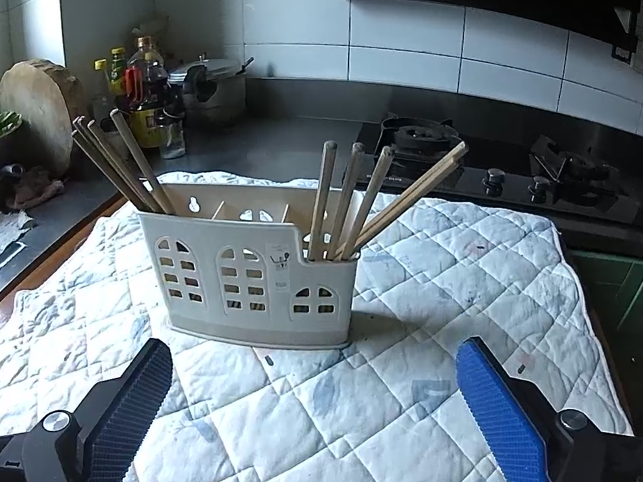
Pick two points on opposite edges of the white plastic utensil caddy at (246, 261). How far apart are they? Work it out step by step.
Physical size ≈ 15.5 cm
Edge pixels: (244, 343), (249, 185)
Size in the image = sqrt((249 - 244)^2 + (343 - 185)^2) = 158 px
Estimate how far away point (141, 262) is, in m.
0.485
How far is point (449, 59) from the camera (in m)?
0.972
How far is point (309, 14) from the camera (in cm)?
99.1
